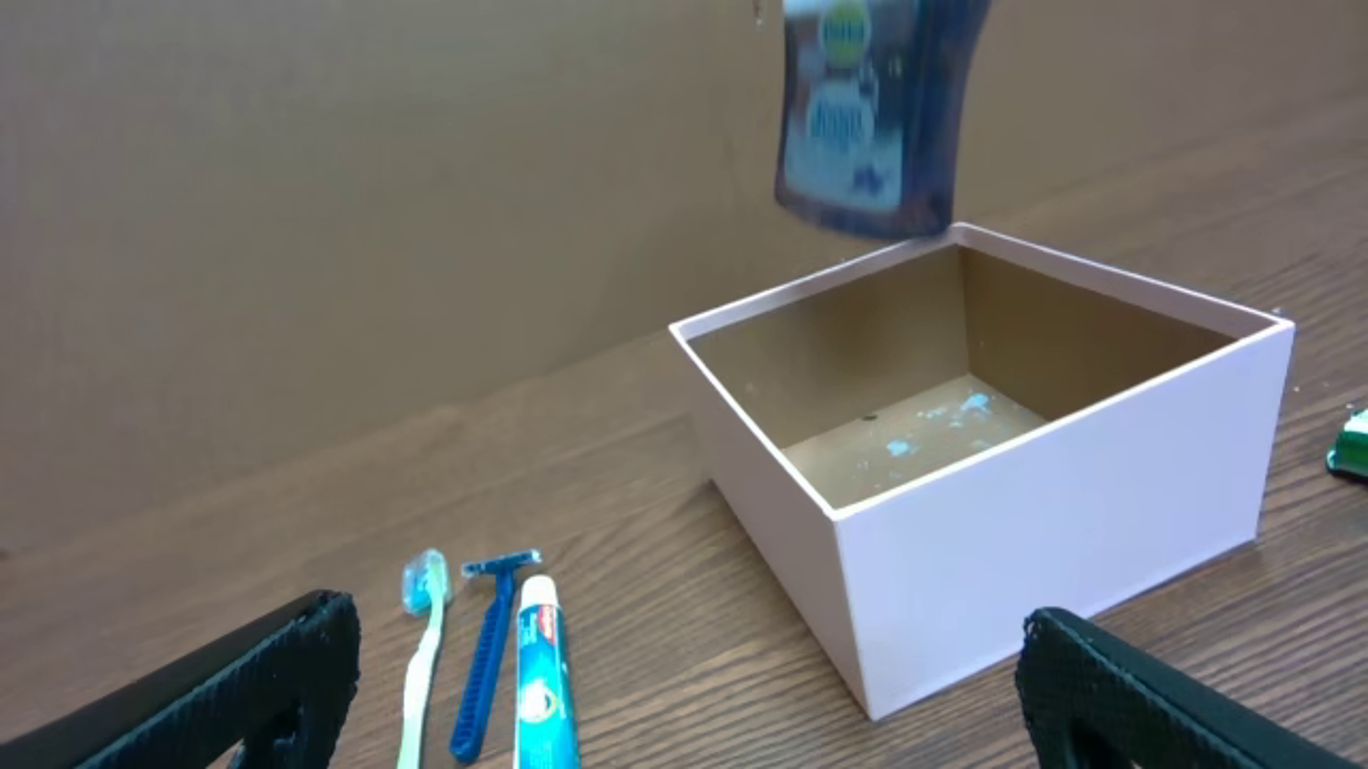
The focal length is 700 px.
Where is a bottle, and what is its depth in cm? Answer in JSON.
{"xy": [877, 52], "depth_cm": 24.7}
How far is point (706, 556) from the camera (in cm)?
36.3
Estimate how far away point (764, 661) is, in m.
0.297
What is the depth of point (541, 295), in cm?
59.6
